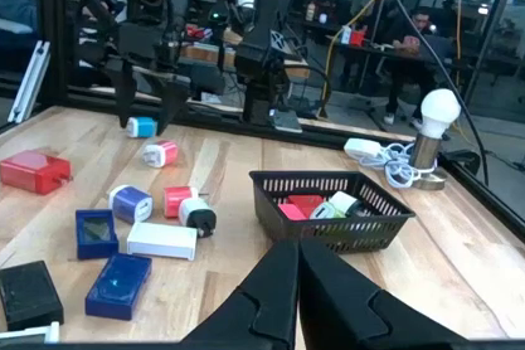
the blue block at (x=112, y=293) left or right of hand = left
fingertips to the red charger block at (x=34, y=171) = 42 centimetres
camera-to-blue block at (x=112, y=293) distance = 31 centimetres
the blue block at (x=112, y=293) up/down offset (gripper frame) = down: 12 centimetres
